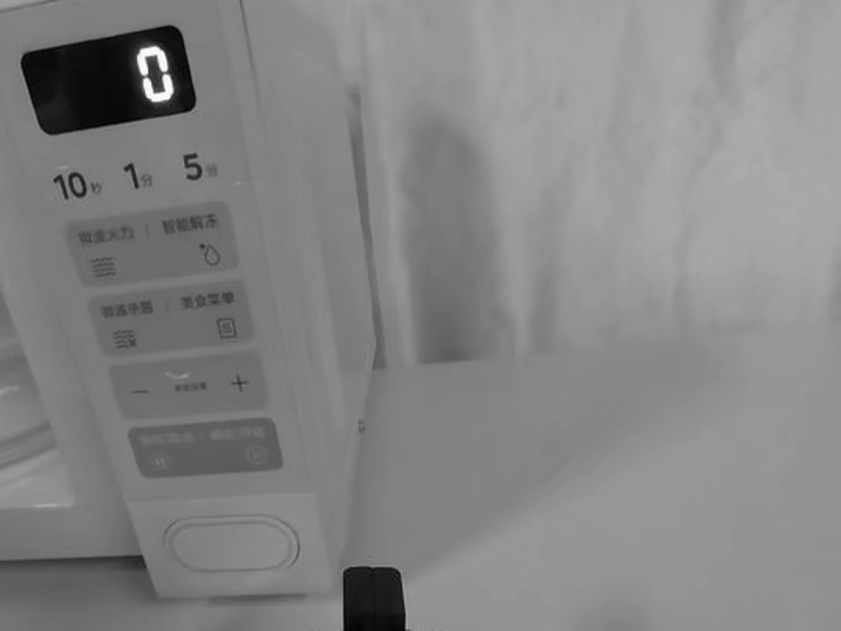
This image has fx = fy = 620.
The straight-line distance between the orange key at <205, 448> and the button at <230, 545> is 1.8 in.
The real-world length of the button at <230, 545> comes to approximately 2.2 in.
